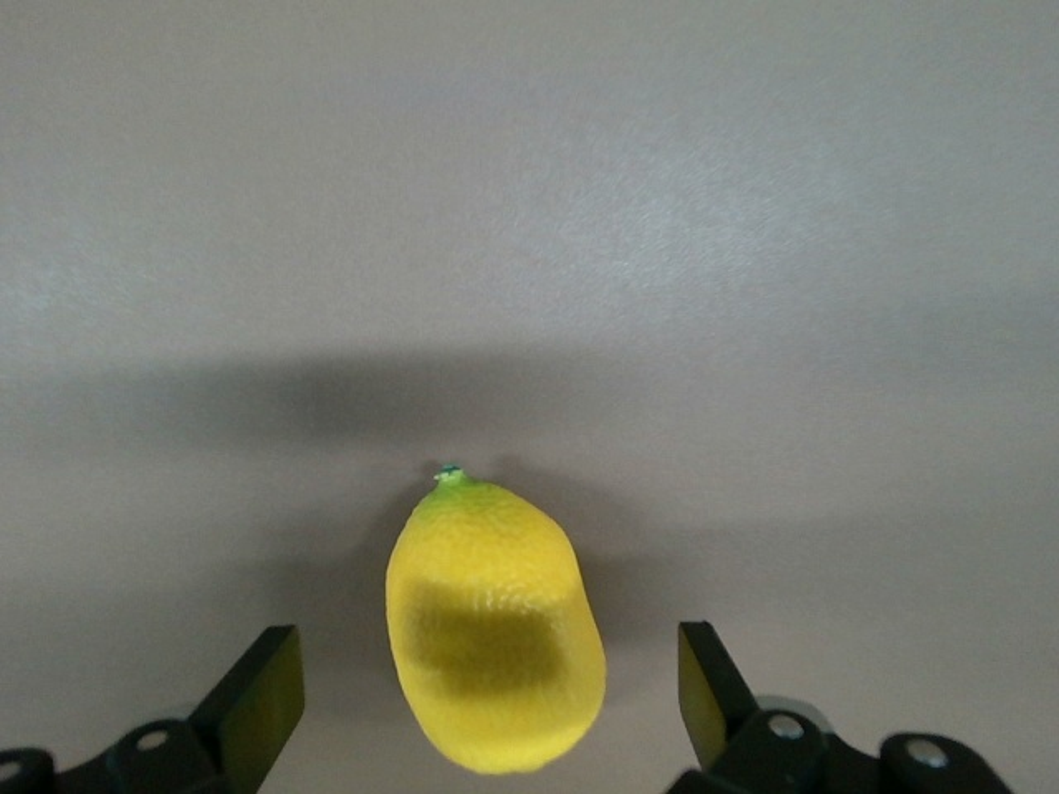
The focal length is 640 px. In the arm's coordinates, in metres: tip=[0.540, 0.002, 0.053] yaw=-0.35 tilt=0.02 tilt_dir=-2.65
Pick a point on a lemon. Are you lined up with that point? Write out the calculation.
Lemon: at (493, 636)
Spot straight below the gripper: (492, 624)
Offset right in the image ≈ 0.000 m
Offset up in the image ≈ -0.003 m
Image right, in the arm's axes = (cos(yaw), sin(yaw)) = (cos(-0.35), sin(-0.35)) = (0.939, -0.343)
Image up, in the arm's axes = (-sin(yaw), cos(yaw)) = (0.343, 0.939)
Move = offset right × image right + offset up × image up = 0.000 × (0.939, -0.343) + (-0.003) × (0.343, 0.939) = (-0.001, -0.003) m
Target = tip + move = (0.540, 0.002) + (-0.001, -0.003) = (0.539, -0.001) m
Distance to move = √((-0.001)² + (-0.003)²) = 0.003 m
Lined up (within 0.02 m)? 0.003 < 0.02, so yes
